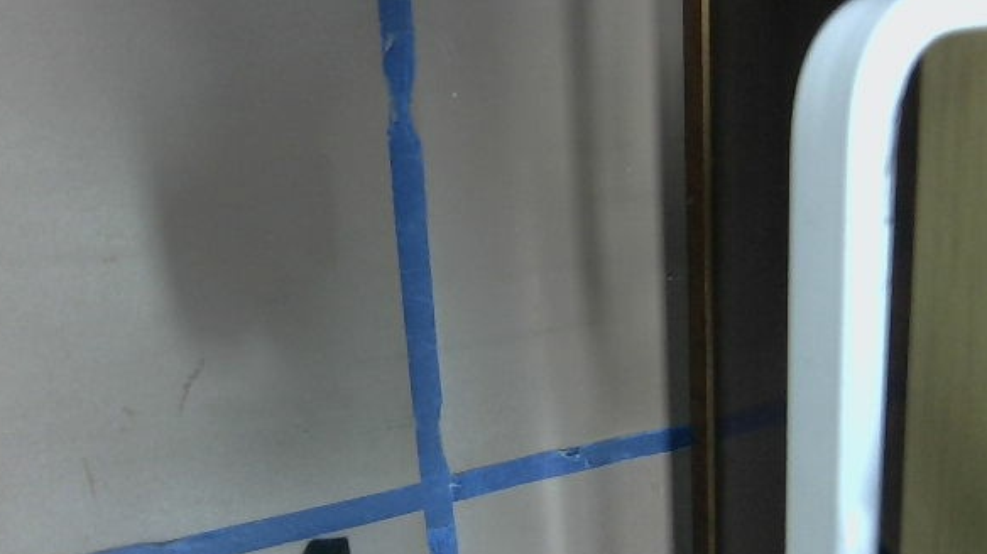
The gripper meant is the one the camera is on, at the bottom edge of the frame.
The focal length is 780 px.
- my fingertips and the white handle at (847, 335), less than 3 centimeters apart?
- No.
